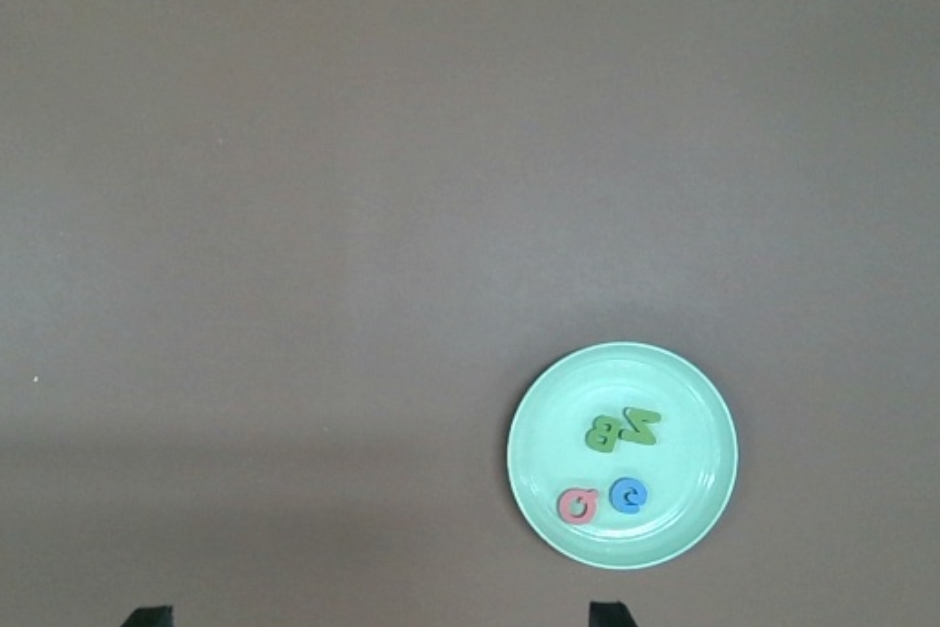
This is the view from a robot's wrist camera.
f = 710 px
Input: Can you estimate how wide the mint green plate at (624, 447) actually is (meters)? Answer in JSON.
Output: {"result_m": 0.200}
